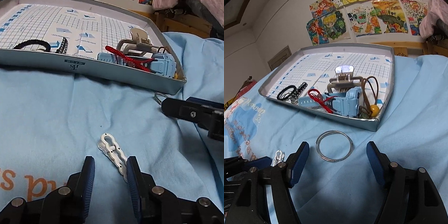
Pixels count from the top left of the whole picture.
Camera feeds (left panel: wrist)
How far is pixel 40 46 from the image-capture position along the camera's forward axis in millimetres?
193

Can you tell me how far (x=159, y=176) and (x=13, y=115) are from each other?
0.134 m

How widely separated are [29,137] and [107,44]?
19.8 centimetres

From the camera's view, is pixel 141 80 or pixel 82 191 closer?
pixel 82 191

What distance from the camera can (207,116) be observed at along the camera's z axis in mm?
118

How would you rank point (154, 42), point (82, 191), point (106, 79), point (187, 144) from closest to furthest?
point (82, 191) → point (187, 144) → point (106, 79) → point (154, 42)

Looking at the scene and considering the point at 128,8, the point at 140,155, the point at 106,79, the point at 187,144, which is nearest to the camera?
the point at 140,155

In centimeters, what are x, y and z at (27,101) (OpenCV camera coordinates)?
(-8.0, -1.1, 13.4)

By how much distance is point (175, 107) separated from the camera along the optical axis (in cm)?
15.5

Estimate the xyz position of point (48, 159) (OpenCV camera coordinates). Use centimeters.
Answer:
(-4.5, 3.2, 10.0)

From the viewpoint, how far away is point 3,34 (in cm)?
18.8

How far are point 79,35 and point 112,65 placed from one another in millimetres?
114

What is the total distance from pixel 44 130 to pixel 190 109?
0.132 meters

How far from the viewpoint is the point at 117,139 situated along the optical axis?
0.432 ft

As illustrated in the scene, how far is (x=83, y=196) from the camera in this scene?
69mm

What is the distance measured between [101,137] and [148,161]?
0.044m

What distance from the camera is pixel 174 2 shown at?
2.116 feet

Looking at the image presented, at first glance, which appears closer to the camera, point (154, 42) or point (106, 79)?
point (106, 79)

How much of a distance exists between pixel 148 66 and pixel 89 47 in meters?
0.094

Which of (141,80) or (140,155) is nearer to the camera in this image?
(140,155)

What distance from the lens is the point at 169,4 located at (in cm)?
70.1

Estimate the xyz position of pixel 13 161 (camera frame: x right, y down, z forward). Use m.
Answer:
(-0.068, 0.033, 0.088)

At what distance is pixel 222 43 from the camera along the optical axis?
0.375 meters
